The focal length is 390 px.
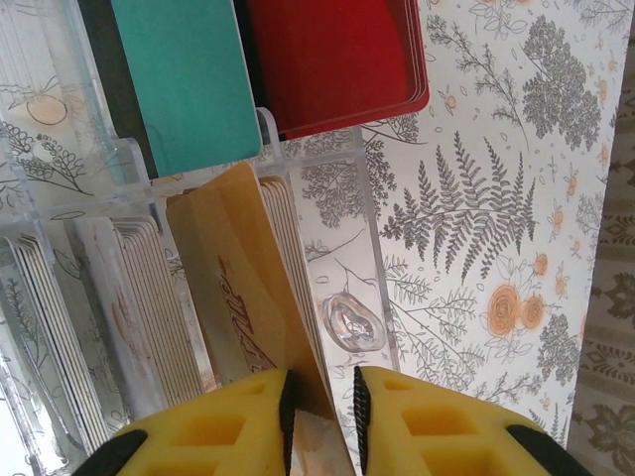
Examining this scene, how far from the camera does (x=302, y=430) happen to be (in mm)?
98

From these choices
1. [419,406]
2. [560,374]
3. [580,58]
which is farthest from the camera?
[560,374]

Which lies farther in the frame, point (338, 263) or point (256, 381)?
point (338, 263)

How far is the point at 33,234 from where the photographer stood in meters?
0.140

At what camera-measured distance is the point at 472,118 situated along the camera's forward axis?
0.259m

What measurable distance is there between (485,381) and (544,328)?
3.25 inches

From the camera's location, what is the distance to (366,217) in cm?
21.9

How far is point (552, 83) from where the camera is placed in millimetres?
305

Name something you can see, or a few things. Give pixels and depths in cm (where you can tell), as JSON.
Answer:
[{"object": "clear rack", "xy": [372, 249]}, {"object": "tan card", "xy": [233, 269], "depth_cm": 9.6}]

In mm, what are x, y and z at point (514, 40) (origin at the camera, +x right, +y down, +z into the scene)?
(140, -142, 276)

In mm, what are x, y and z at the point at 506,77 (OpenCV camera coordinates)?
(133, -115, 275)

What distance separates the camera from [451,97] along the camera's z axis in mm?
247

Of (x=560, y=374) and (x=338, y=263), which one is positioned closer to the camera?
(x=338, y=263)

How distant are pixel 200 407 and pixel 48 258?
11.0 centimetres

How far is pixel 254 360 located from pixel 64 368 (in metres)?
0.095

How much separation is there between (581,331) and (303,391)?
37.5cm

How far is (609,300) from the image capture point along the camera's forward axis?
1.333 ft

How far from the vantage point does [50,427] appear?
147mm
